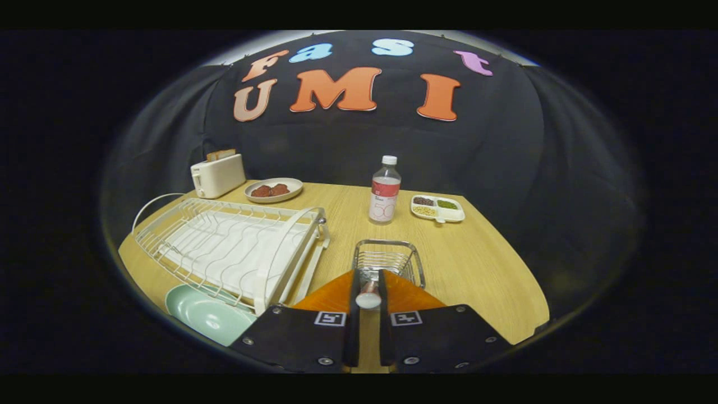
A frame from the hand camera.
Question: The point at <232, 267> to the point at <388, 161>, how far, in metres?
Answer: Somewhere around 0.376 metres.

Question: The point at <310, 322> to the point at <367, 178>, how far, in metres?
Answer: Somewhere around 0.605 metres.

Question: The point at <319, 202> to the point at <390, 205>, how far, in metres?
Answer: Somewhere around 0.204 metres.

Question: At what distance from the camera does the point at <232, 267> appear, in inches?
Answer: Close to 8.8 inches.

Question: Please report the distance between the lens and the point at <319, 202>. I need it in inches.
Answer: It's roughly 18.1 inches from the lens.

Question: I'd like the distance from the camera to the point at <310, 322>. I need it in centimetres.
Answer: I'd say 7.0 centimetres.

